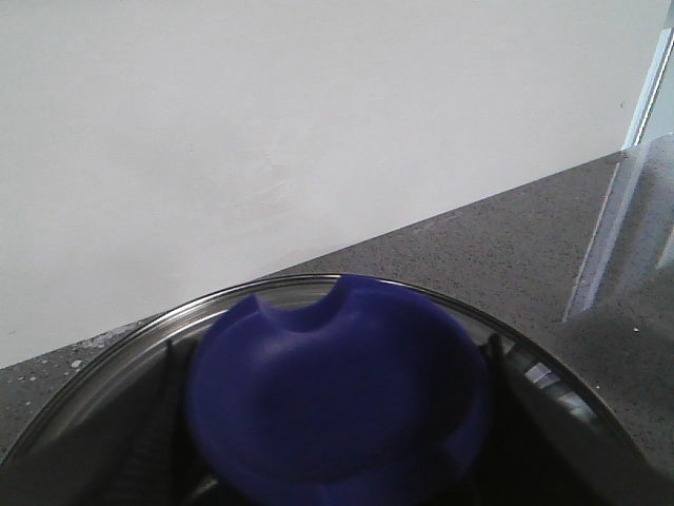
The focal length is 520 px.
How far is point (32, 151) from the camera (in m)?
0.306
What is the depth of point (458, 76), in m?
0.467
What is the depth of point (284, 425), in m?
0.088
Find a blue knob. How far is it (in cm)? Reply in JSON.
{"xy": [348, 400], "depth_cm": 9.1}
